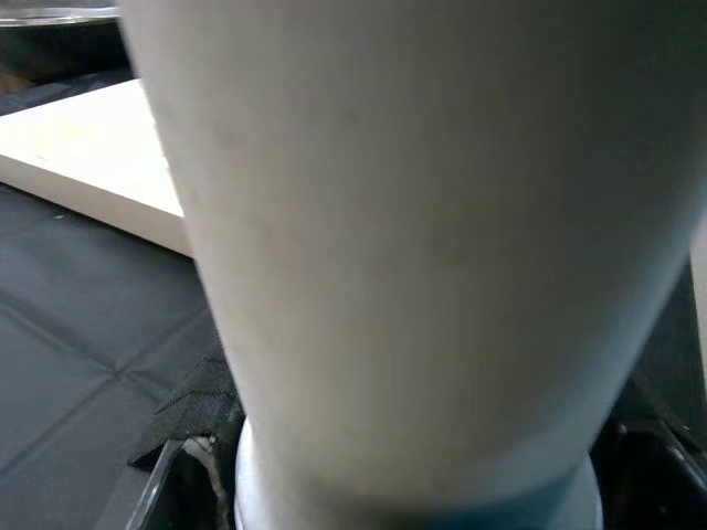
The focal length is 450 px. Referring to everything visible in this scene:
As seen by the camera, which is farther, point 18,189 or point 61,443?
point 18,189

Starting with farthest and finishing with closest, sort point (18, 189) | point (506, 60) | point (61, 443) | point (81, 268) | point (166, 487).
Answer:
point (18, 189), point (81, 268), point (61, 443), point (166, 487), point (506, 60)

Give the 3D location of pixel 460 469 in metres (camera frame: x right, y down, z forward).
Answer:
(0.014, 0.028, 0.061)

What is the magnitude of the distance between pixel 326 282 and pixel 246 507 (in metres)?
0.042

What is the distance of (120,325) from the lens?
273 millimetres

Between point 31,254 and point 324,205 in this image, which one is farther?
point 31,254

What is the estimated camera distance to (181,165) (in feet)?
0.179

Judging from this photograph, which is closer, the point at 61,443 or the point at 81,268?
the point at 61,443

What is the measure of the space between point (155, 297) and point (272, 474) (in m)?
0.255

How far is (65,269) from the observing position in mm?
315

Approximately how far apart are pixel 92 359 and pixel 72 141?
0.891 ft

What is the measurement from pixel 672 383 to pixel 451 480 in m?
0.233

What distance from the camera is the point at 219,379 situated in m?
0.074

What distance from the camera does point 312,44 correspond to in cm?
4.0

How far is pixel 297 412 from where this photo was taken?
61 millimetres

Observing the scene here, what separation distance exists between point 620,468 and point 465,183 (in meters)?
0.054

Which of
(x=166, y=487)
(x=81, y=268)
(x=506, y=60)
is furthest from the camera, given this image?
(x=81, y=268)

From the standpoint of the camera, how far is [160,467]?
0.061m

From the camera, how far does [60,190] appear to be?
366mm

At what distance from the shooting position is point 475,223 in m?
0.046

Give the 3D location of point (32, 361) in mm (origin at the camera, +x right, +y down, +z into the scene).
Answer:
(-183, 54, 251)

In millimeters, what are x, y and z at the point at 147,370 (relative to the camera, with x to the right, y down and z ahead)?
(-116, 58, 246)

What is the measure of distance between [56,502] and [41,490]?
11 mm
